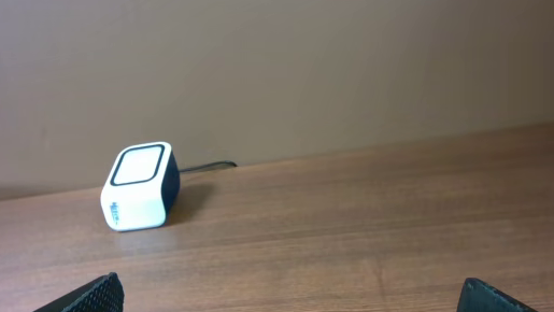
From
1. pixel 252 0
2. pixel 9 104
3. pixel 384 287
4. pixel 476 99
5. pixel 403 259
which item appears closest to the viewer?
pixel 384 287

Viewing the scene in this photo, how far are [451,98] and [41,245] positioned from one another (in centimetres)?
67.4

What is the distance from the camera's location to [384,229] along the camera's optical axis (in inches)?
15.78

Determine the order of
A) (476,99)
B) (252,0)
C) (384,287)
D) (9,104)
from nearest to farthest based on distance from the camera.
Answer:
(384,287), (252,0), (476,99), (9,104)

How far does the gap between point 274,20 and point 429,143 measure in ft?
1.080

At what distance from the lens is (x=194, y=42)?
1.836ft

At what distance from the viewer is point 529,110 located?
577 millimetres

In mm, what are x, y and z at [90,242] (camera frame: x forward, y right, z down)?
(492, -260, 121)

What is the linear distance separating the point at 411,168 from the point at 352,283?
254mm

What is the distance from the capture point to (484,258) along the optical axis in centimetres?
33.0

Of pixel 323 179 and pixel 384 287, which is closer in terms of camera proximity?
pixel 384 287

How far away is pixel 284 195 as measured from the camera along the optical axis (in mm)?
518

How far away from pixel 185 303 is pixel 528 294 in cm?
31.5

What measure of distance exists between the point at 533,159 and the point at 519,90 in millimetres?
142

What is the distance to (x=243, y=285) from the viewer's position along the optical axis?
1.175 feet

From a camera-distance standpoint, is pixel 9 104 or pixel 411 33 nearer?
pixel 411 33

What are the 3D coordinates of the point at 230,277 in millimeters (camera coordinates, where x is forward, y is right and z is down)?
(374, -49, 130)

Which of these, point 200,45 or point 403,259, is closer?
point 403,259

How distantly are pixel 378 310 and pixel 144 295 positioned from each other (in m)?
0.242

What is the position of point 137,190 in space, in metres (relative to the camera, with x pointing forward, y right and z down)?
(0.486, -0.192, 0.048)

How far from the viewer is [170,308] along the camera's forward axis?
0.348m

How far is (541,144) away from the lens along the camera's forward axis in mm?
521

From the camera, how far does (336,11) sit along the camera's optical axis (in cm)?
52.9
